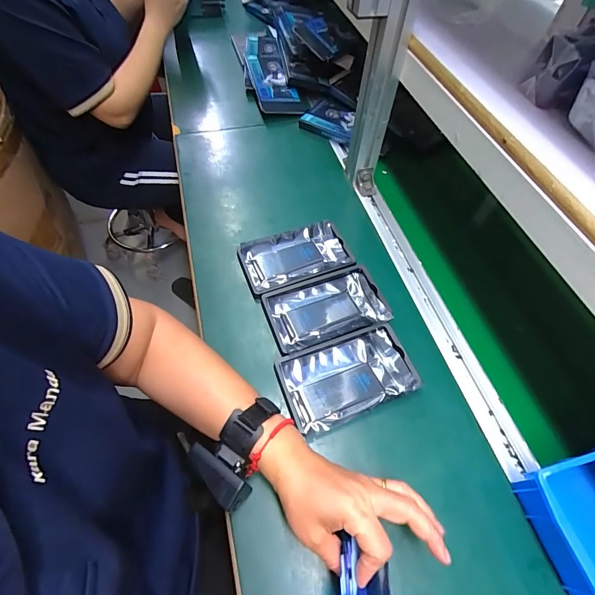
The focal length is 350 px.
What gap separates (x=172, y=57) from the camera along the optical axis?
2.694 feet

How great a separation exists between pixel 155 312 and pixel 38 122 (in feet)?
2.449

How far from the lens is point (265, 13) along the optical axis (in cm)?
92.9

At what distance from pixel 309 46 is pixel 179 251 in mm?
848

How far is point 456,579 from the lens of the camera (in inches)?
13.08

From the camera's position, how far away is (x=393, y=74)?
0.461 meters

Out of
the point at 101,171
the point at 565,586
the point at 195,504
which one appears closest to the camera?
the point at 565,586

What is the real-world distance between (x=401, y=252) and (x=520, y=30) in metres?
0.344

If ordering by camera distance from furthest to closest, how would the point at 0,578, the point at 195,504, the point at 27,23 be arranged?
the point at 27,23
the point at 195,504
the point at 0,578

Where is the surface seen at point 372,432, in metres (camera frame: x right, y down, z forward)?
(0.087, 0.155, 0.401)

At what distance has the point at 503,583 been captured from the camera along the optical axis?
12.88 inches

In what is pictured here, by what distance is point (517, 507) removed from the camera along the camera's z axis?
358 mm

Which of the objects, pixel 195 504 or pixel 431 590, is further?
pixel 195 504

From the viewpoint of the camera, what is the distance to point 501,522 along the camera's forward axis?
353 millimetres

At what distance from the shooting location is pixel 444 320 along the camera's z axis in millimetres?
481

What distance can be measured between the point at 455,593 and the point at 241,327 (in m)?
0.346

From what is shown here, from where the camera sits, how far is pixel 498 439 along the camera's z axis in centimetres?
40.6

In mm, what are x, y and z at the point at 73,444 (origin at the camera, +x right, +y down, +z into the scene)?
(-150, 98, 235)

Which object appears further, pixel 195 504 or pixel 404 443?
pixel 195 504

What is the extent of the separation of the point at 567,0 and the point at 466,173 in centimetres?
33.1

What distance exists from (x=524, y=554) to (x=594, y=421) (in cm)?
20.8

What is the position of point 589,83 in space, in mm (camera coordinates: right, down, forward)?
(262, -192, 302)

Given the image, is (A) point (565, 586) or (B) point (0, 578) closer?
(B) point (0, 578)
